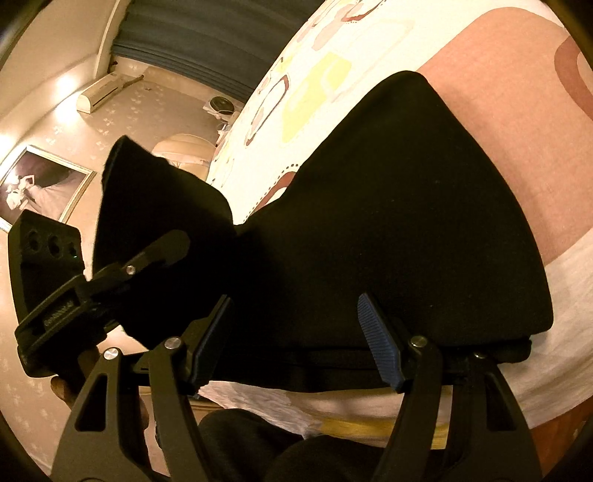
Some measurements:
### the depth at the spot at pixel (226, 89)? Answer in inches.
It's 102.3 in away.

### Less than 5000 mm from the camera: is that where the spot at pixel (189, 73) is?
Yep.

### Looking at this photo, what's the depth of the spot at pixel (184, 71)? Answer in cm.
Around 226.5 cm.

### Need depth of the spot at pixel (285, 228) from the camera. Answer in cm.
About 20.1 cm from the camera.

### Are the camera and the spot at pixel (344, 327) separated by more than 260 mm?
Nope.

